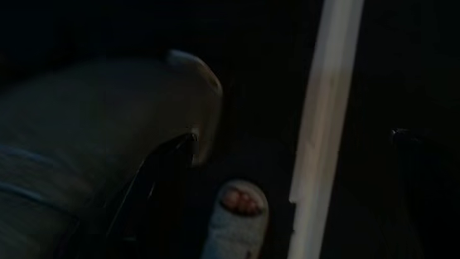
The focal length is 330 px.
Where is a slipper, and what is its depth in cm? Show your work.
Position in the image: (236, 233)
Endpoints: (209, 222), (264, 236)
Size in pixels = √((264 - 209)² + (236 - 222)²) = 57 px
Physical size ≈ 10.0 cm
Distance from the camera = focal length × physical size / size in pixels = 330 × 10.0 / 57 = 57.9 cm
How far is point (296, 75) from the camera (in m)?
0.573
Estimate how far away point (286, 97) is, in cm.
57.6
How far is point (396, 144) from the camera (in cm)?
10.0
